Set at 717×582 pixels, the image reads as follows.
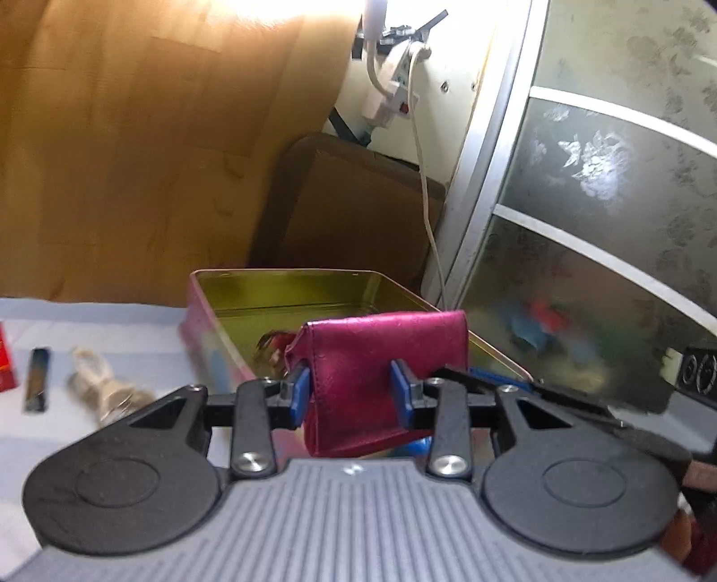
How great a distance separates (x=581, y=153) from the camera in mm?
487

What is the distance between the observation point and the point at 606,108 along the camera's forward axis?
1.418 ft

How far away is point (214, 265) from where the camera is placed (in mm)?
455

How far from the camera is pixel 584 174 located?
487 millimetres

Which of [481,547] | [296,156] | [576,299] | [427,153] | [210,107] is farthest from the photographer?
[427,153]

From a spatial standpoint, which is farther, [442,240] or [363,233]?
[442,240]

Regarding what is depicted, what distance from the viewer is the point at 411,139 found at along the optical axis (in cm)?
55.8

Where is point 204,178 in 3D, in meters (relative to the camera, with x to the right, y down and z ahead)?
(-0.188, -0.143, 0.385)

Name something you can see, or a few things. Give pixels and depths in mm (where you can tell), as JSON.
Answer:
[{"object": "glossy magenta folded wallet", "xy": [385, 358]}, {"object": "open pink tin box", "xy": [287, 287], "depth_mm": 466}]

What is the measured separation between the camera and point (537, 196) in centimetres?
56.2

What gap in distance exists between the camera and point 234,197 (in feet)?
1.380

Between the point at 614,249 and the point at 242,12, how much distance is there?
667 mm

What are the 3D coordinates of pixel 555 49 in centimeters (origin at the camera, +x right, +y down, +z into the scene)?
(43.5, -51.8, 48.3)

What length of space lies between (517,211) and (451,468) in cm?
64.5

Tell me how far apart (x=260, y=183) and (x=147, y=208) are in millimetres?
157

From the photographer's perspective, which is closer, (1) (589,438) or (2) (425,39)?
(1) (589,438)

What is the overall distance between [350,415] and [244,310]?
0.329 m

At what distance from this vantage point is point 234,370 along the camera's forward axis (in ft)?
0.760
